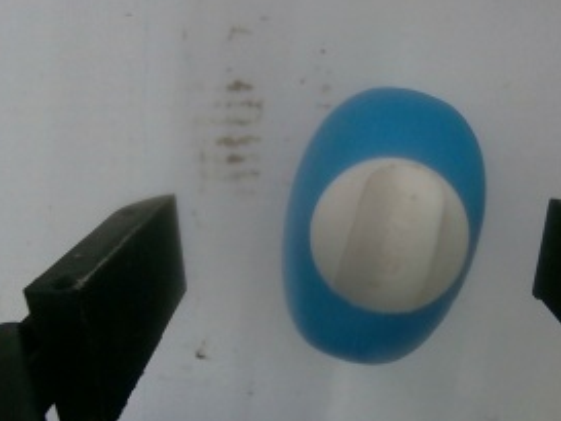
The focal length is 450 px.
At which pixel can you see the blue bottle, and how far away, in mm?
[381,226], 81 mm

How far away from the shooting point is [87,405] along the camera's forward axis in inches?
2.97

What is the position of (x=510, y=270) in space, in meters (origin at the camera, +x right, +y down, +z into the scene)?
(0.141, 0.037, 0.263)

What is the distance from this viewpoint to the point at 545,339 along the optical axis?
264mm

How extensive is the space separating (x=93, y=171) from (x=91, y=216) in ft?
0.100

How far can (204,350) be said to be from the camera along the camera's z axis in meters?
0.308

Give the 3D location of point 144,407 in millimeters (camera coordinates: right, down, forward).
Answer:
(-95, 139, 322)

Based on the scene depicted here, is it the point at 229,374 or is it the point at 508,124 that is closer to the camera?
the point at 508,124

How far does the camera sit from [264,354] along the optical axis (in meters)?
0.300

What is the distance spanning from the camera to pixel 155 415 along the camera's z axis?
0.321 meters

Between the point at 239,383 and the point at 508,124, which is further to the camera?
the point at 239,383

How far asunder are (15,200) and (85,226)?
54 millimetres

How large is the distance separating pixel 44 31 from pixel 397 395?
1.085 ft

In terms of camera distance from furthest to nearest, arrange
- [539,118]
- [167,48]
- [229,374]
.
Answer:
[229,374], [167,48], [539,118]

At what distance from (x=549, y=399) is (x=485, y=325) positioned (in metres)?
0.063

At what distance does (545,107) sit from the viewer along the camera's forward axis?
248 mm

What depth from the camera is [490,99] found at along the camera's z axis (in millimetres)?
253

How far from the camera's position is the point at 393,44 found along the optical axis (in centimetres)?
26.0
